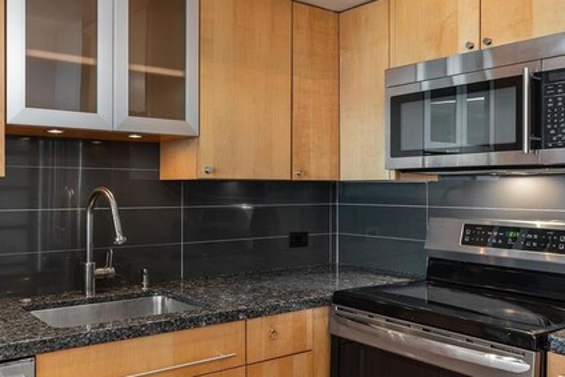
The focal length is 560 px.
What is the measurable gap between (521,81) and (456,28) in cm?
37

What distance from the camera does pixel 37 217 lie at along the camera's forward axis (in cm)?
204

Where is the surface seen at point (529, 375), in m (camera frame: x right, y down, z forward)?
(0.67, 0.51, 1.55)

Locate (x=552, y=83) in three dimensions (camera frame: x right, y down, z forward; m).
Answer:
(0.86, -0.34, 1.86)

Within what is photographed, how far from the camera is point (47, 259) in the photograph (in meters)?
2.07

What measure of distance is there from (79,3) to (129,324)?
1.08 meters

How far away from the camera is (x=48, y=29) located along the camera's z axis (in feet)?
5.94

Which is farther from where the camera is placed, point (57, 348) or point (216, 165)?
point (216, 165)

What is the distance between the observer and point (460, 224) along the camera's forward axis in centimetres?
235

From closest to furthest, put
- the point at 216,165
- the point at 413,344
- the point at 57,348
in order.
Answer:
the point at 57,348 → the point at 413,344 → the point at 216,165

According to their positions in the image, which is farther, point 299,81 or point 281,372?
point 299,81

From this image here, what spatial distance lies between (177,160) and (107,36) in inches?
22.5

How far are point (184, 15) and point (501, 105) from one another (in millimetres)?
1202

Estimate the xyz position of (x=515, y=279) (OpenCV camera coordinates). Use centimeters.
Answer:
(86, 34, 213)

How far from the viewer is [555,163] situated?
1.84 meters

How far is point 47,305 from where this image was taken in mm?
1944

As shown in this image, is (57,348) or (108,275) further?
(108,275)

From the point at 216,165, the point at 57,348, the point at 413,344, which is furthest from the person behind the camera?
the point at 216,165

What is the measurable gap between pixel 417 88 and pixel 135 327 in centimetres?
140

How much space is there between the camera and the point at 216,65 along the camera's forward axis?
2228mm

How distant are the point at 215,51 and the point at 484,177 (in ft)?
3.96

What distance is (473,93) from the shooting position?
2076 millimetres

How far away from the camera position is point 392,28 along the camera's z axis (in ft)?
7.88
